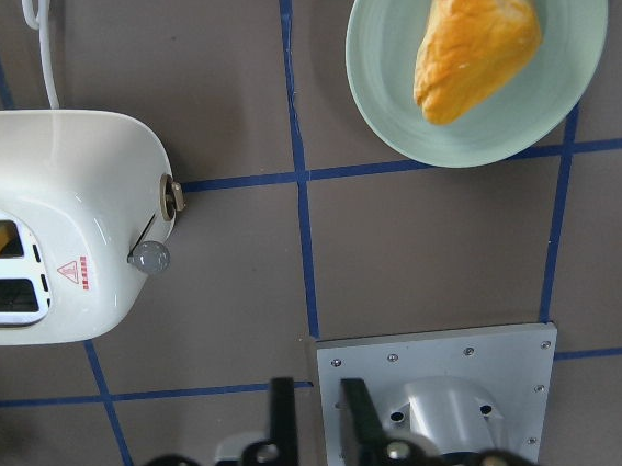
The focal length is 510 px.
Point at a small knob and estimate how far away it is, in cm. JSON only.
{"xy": [148, 257], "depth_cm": 33.1}
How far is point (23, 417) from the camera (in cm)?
59.7
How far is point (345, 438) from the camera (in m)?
0.123
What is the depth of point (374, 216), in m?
0.479
